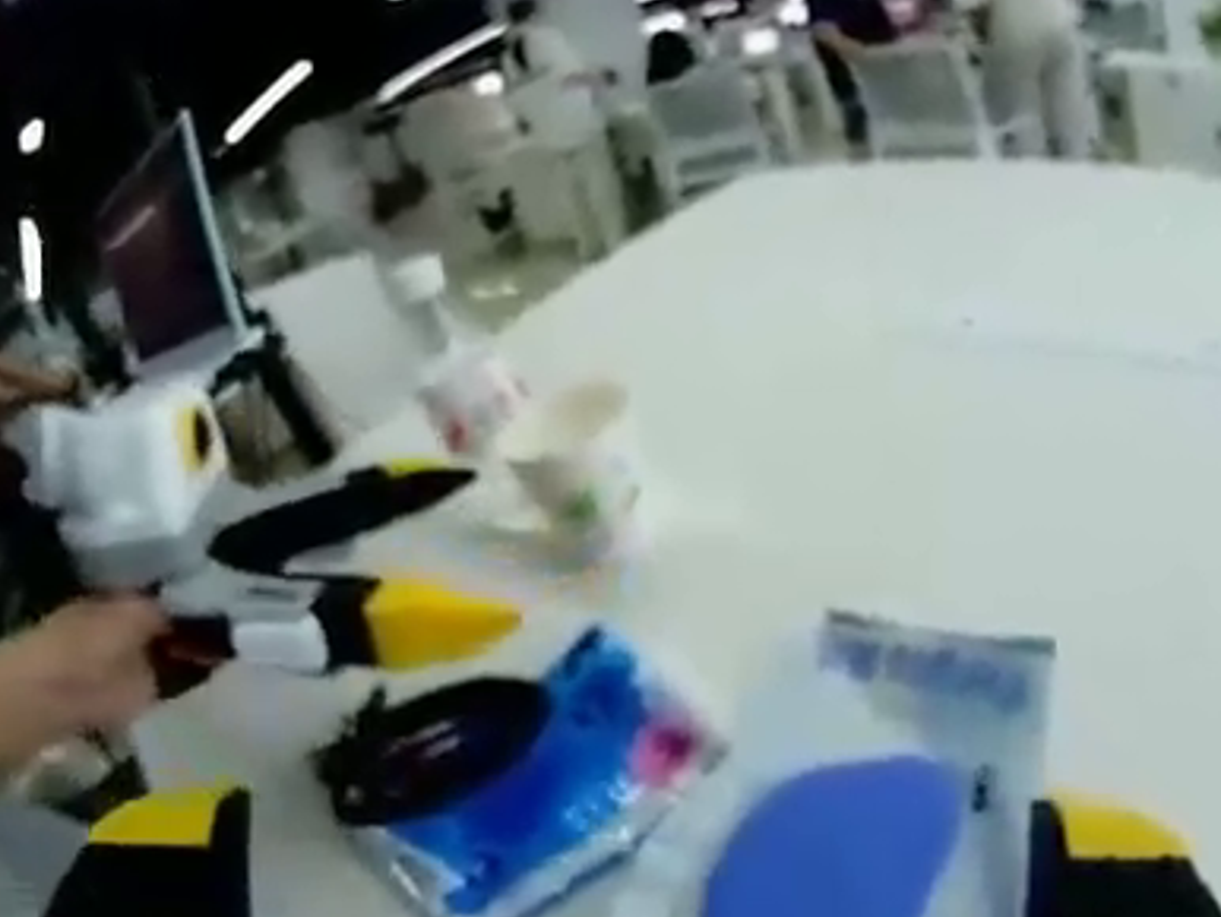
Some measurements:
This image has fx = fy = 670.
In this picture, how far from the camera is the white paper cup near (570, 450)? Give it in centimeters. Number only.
32.1

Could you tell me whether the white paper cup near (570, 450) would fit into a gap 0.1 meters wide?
yes

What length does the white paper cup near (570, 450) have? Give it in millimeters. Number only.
95

